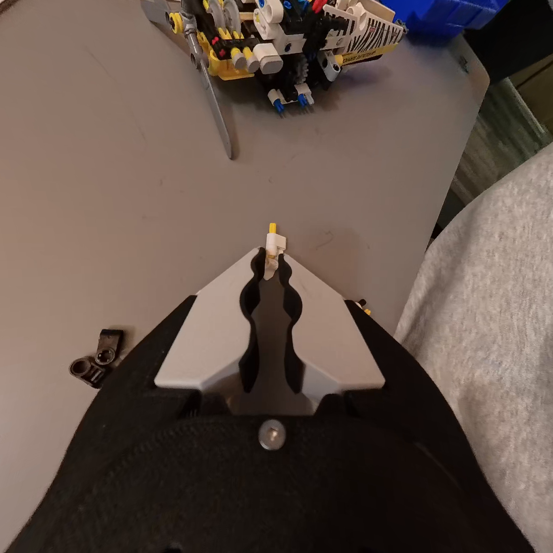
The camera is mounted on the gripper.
true distance the grey sleeve at (x=493, y=329) to point (x=69, y=350) (centimeters):
25
lens-to-point (x=550, y=153) distance (centimeters):
18
closer to camera (the grey table at (x=119, y=209) vs the part-built lego model at (x=284, y=45)):
grey table
distance camera to point (x=520, y=436) (centimeters):
13
distance camera to the yellow axle at (x=272, y=228) (centimeters):
15
